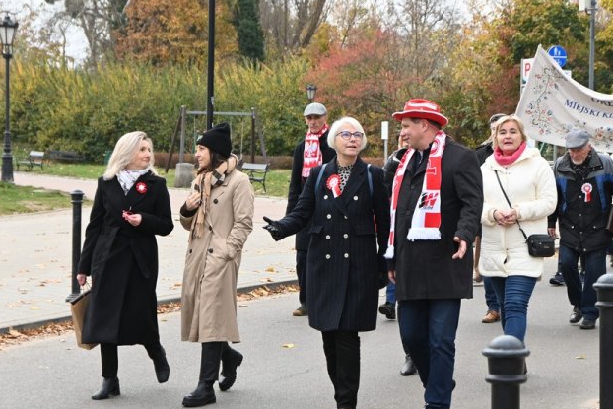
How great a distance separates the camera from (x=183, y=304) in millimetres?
7638

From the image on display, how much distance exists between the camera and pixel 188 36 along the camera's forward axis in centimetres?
5749

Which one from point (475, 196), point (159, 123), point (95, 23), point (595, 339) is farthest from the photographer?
point (95, 23)

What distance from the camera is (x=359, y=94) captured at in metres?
41.2

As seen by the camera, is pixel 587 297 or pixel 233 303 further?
pixel 587 297

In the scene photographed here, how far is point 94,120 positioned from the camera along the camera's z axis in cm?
4929

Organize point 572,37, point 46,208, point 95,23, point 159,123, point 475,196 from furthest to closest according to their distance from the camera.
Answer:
point 95,23
point 159,123
point 572,37
point 46,208
point 475,196

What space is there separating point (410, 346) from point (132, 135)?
242 centimetres

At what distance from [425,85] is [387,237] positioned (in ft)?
114

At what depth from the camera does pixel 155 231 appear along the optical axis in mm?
7749

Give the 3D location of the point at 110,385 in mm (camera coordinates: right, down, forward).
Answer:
(-1287, 1193, 7739)

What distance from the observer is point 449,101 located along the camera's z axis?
133ft

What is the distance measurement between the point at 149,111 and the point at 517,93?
58.9 feet

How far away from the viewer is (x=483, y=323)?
35.3 feet

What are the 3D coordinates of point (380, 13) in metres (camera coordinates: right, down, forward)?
(3.51, -9.04, 54.70)

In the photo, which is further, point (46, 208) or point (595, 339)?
point (46, 208)

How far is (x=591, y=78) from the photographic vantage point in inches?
1039

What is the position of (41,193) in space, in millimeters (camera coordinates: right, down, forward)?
(-5920, -246, 26283)

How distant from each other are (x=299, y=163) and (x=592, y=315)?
9.91 feet

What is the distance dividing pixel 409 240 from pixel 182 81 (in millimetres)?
44048

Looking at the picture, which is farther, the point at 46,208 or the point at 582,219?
the point at 46,208

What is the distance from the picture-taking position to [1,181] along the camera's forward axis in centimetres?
2816

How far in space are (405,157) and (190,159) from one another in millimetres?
35718
